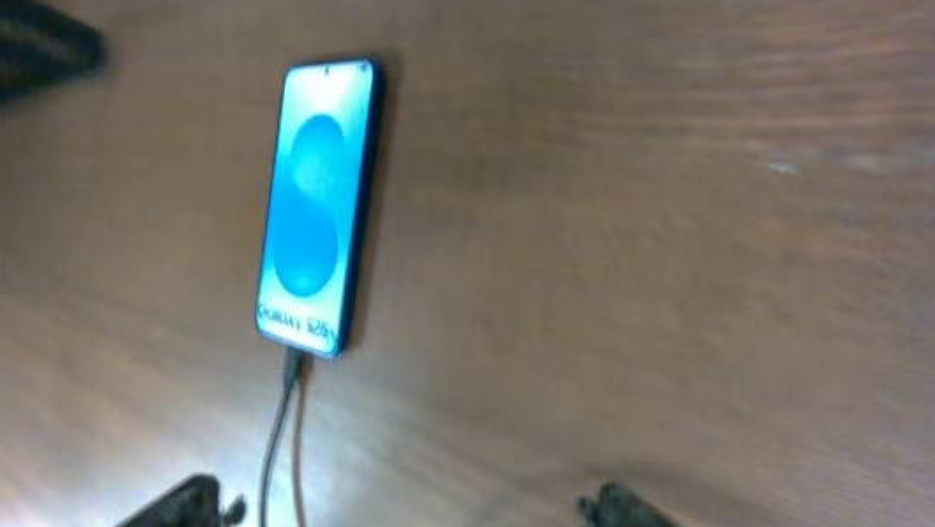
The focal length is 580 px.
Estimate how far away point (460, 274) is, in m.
0.273
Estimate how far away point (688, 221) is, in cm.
21.3
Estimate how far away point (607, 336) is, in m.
0.231
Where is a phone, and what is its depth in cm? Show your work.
Position in the image: (334, 89)
Edges: (298, 347), (337, 62)
Apparent size = √((337 − 298)² + (347 − 62)²) = 288 px
Physical size ≈ 15.9 cm
Depth = focal length × physical size ÷ apparent size = 580 × 15.9 ÷ 288 = 32.0 cm
